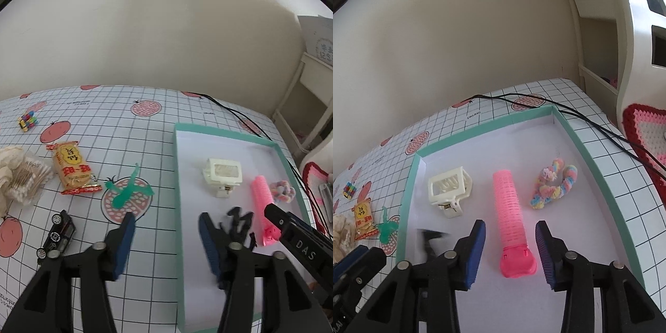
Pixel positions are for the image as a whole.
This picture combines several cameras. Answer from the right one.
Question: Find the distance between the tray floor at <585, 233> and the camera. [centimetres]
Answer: 12.7 centimetres.

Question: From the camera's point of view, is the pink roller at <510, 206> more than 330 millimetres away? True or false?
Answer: False.

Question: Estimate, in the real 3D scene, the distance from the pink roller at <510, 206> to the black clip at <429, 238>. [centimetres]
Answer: 11.4 centimetres.

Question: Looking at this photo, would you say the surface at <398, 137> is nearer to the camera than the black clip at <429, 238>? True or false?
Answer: False.

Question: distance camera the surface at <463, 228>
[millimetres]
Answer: 170 millimetres.

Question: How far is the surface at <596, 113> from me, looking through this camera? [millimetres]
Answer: 229 millimetres.

